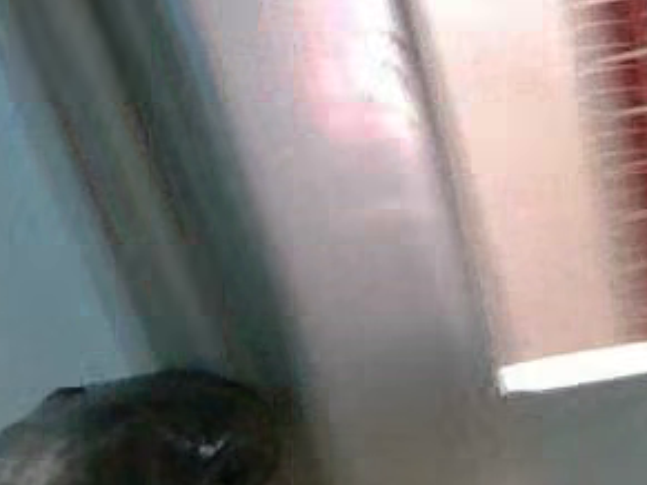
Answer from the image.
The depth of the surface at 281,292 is 9.9 centimeters.
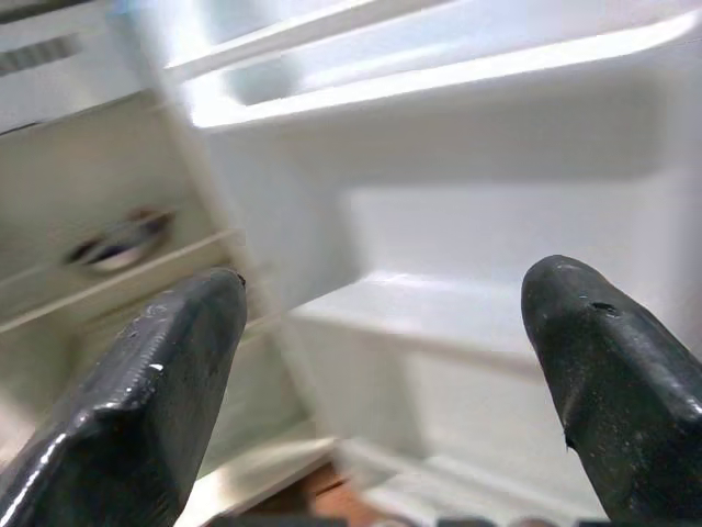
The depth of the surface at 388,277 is 47.1 centimeters.
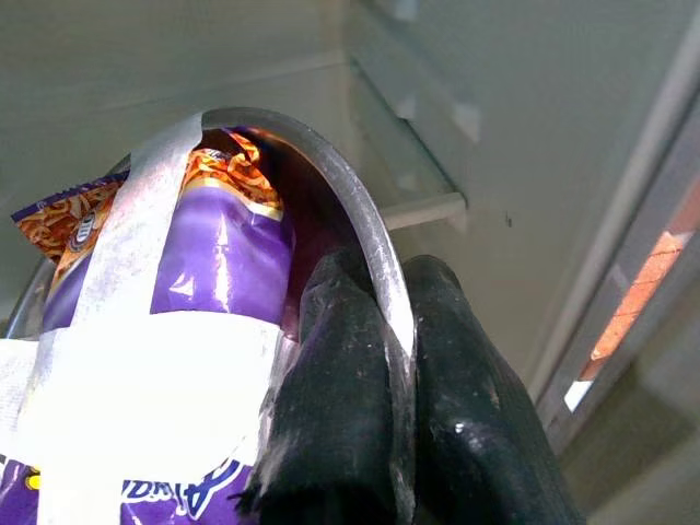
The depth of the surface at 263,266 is 10.7 centimeters.
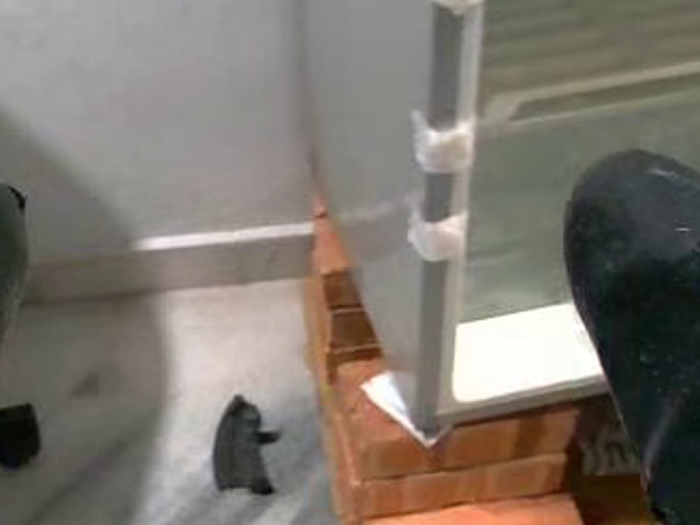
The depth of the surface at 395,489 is 87.0 centimeters.
